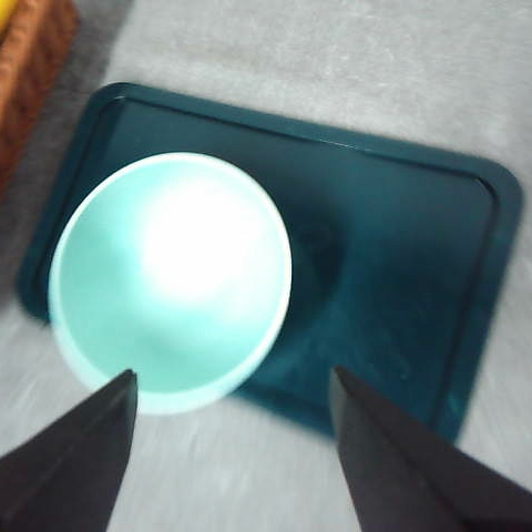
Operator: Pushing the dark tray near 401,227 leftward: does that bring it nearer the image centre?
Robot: yes
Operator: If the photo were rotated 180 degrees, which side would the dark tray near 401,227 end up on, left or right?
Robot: left
